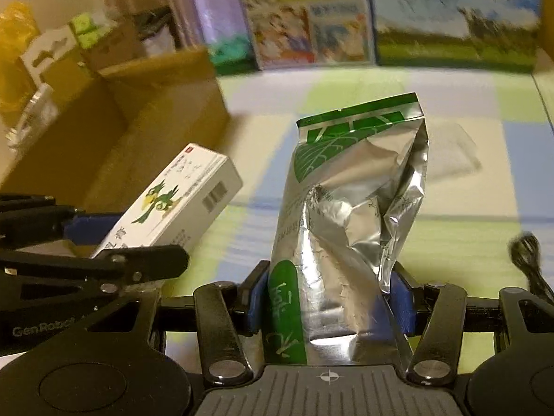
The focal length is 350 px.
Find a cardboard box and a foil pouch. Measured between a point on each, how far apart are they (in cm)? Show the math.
Cardboard box: at (185, 197), depth: about 18.1 cm
Foil pouch: at (357, 172), depth: about 13.3 cm
Gap in the image plane: about 9.0 cm
Depth gap = 18.1 - 13.3 = 4.8 cm
Total distance = sqrt(gap in the image plane^2 + depth gap^2) = sqrt(9.0^2 + 4.8^2) = 10.2 cm
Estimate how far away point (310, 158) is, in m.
0.145
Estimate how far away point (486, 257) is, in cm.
28.9
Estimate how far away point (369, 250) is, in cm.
11.7
